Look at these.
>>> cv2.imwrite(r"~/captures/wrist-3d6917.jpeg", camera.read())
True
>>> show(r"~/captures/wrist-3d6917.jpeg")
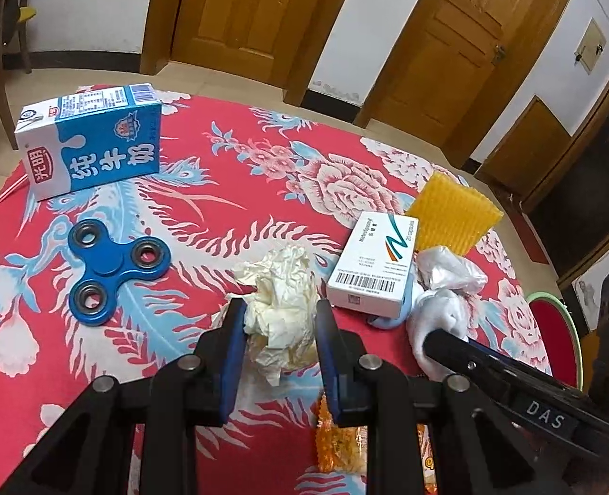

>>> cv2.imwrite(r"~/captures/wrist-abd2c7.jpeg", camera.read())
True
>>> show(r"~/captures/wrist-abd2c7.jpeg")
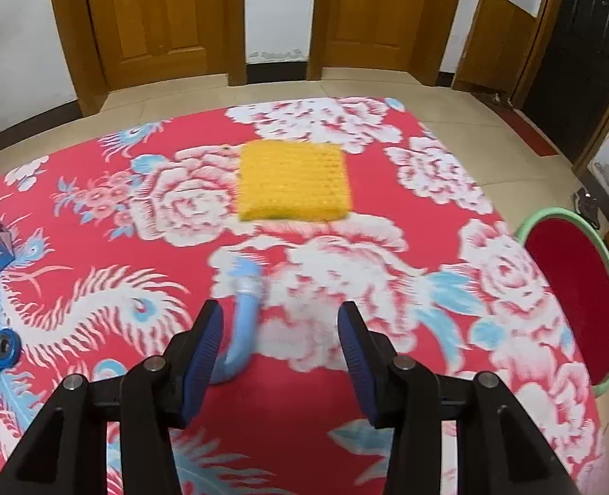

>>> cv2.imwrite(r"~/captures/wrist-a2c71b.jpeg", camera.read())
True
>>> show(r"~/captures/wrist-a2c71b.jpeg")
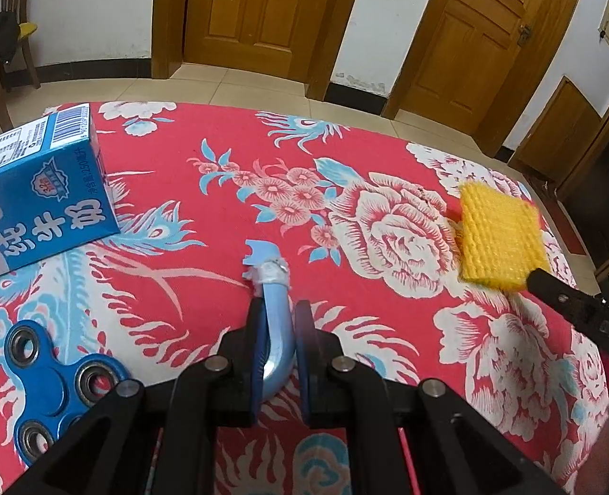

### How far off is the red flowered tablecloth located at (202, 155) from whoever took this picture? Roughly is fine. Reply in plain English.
That's 19 centimetres.

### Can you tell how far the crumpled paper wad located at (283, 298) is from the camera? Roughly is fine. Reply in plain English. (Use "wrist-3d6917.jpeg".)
Estimated at 11 centimetres.

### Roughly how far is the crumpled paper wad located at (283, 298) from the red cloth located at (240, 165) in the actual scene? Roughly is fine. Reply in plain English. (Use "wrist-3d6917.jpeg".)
Roughly 17 centimetres.

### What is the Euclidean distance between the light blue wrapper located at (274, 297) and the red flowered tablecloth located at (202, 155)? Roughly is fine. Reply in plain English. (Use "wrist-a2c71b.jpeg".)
Estimated: 13 centimetres.

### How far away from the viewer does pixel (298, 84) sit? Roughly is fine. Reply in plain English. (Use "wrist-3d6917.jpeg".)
Looks like 147 centimetres.

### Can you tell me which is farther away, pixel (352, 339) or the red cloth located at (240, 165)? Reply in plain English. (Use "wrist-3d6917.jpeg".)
Farther: the red cloth located at (240, 165)

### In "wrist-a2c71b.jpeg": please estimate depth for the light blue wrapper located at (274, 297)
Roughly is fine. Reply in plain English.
It's 12 centimetres away.

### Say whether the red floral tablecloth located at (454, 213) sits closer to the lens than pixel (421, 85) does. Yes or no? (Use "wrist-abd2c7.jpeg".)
Yes.

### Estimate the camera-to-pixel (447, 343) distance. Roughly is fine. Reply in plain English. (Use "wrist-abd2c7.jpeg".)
It's 16 centimetres away.

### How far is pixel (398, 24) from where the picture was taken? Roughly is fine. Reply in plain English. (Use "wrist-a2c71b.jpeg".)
Close to 109 centimetres.

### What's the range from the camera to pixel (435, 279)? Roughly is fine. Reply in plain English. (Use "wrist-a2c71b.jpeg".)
17 centimetres or so.

